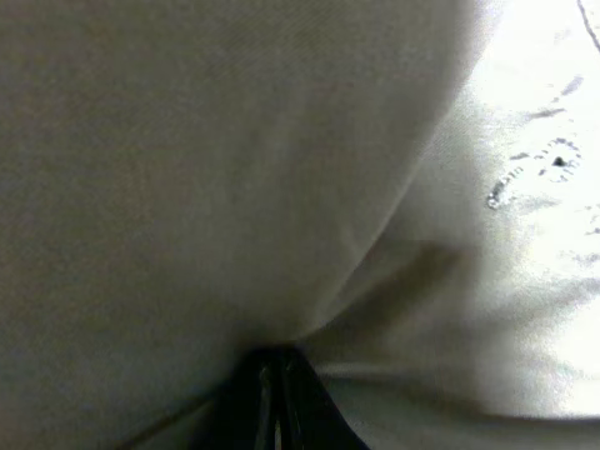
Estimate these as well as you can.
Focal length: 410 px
<question>Identify the one closer to the camera: the spot at pixel 256,411 or the spot at pixel 541,170. Answer in JSON.</question>
<answer>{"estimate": "spot at pixel 256,411"}</answer>
<question>Identify the one closer to the camera: the spot at pixel 239,418 or the spot at pixel 41,388. Answer in JSON.</question>
<answer>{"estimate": "spot at pixel 239,418"}</answer>
<question>Identify the one closer to the camera: the spot at pixel 78,328 or the spot at pixel 545,259. Answer in JSON.</question>
<answer>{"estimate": "spot at pixel 78,328"}</answer>
<question>camera to the spot at pixel 84,370 distance pls
Answer in centimeters. Answer in JSON.</question>
<answer>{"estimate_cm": 8.9}</answer>
<question>distance the spot at pixel 78,328 and the spot at pixel 84,370
Answer in centimeters. Answer in JSON.</question>
<answer>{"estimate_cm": 1.0}</answer>
<question>Tell me how far it is between the spot at pixel 256,411 and the spot at pixel 545,259. Answer in centimeters. Answer in JSON.</question>
<answer>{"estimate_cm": 8.5}</answer>
